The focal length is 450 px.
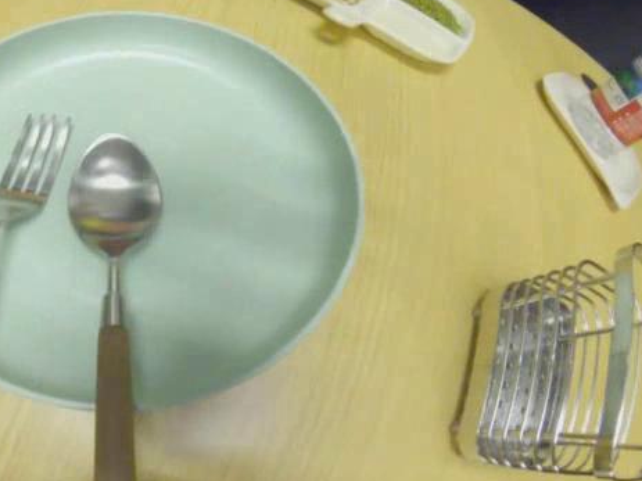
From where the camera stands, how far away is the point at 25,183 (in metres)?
0.16

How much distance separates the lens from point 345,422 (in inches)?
7.41

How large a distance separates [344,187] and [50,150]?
135 mm

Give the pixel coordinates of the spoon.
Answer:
[113, 244]

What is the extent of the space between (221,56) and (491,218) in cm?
18.9

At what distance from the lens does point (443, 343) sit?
0.734 feet

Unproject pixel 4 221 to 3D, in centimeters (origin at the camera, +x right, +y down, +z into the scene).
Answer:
(-12.5, -1.3, 14.8)

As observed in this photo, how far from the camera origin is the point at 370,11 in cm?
30.0

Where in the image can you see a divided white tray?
(370, 0)

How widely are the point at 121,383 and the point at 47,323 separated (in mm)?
51

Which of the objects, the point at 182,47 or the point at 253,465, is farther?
the point at 182,47

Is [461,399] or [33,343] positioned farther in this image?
[461,399]

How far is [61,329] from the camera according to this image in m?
0.15

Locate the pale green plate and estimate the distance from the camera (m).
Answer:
[259,216], 0.199 m

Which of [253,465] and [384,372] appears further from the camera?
[384,372]

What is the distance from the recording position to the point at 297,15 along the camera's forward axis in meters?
0.29

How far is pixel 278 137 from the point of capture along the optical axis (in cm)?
21.7

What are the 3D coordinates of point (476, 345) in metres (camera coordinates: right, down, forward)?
(0.091, 0.059, 0.233)

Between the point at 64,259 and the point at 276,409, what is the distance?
116 mm

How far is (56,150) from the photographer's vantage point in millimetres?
175

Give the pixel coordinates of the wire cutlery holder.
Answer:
[573, 368]
